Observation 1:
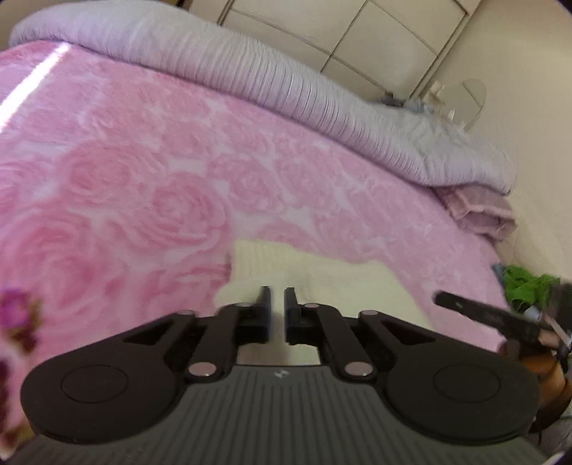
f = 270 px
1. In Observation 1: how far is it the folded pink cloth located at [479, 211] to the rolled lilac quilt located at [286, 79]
83.5 cm
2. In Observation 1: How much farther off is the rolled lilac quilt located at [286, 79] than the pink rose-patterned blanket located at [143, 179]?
33.0 cm
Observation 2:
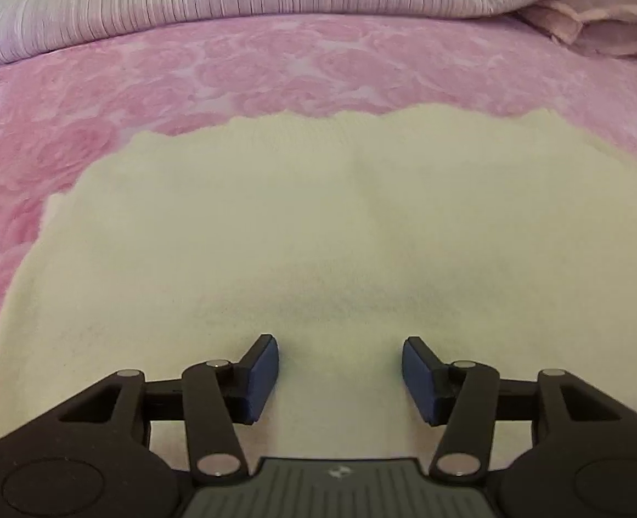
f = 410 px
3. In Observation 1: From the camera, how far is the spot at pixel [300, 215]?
36.5 cm
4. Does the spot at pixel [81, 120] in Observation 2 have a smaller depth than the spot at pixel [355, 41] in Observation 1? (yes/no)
yes
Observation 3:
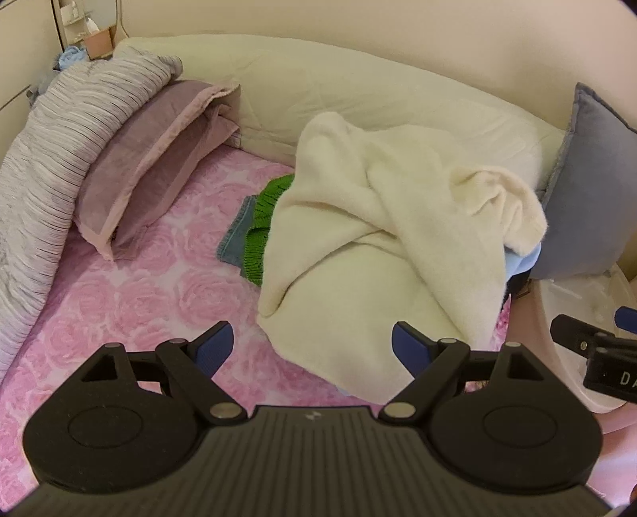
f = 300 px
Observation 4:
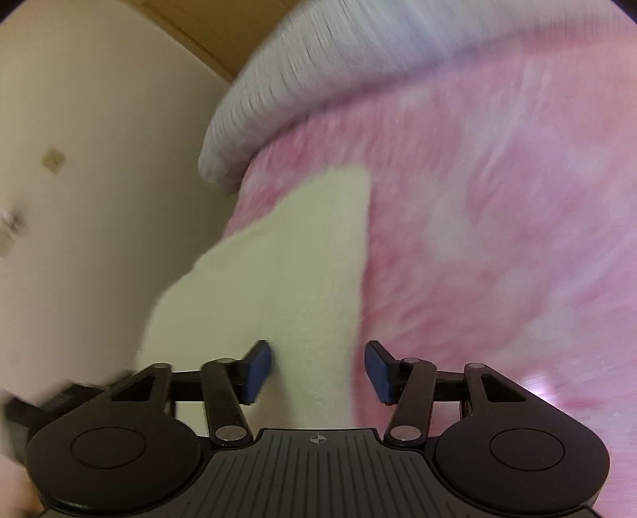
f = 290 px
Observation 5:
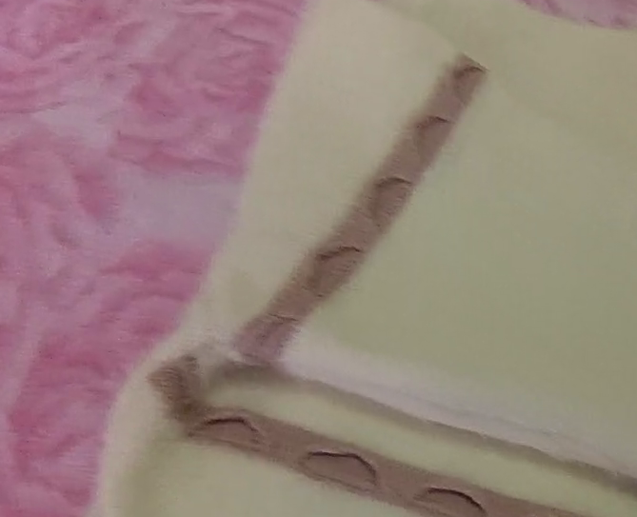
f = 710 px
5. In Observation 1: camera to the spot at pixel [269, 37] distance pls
157.0 cm
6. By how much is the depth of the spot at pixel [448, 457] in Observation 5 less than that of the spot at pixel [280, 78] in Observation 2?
23.5 cm
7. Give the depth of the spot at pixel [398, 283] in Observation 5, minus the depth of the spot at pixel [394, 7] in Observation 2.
-43.2 cm
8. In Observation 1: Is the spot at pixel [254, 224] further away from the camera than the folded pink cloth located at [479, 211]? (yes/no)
no
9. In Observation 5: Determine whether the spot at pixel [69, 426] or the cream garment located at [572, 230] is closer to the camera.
the spot at pixel [69, 426]
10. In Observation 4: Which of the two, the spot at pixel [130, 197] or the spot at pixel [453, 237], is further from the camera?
the spot at pixel [130, 197]
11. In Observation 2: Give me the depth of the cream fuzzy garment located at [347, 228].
21.9 cm
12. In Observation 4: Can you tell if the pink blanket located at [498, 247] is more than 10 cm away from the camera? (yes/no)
yes
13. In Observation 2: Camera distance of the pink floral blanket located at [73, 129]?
36.3 cm
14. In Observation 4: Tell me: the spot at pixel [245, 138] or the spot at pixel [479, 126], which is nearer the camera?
the spot at pixel [479, 126]
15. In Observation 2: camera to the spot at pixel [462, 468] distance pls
5.9 cm
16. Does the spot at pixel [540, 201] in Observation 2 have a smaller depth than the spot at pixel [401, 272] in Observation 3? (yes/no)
yes
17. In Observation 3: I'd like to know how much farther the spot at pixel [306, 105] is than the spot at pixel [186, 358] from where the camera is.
46.5 cm
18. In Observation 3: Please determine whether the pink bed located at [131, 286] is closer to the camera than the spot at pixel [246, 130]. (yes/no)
yes
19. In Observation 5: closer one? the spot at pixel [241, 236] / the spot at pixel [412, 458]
the spot at pixel [412, 458]
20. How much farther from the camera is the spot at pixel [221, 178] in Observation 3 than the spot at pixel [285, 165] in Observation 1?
19.5 cm
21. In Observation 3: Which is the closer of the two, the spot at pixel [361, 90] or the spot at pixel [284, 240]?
the spot at pixel [284, 240]
